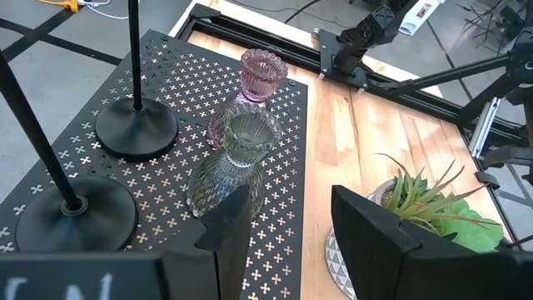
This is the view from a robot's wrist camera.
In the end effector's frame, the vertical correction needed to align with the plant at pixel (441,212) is 96 mm down.
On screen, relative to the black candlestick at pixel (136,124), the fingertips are lower.
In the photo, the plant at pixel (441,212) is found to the right of the gripper.
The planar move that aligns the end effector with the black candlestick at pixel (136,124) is 120 mm to the left and 1 mm up.
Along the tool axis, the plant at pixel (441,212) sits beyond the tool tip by 141 mm.
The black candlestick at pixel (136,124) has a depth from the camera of 222 mm.
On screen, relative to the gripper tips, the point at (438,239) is lower.
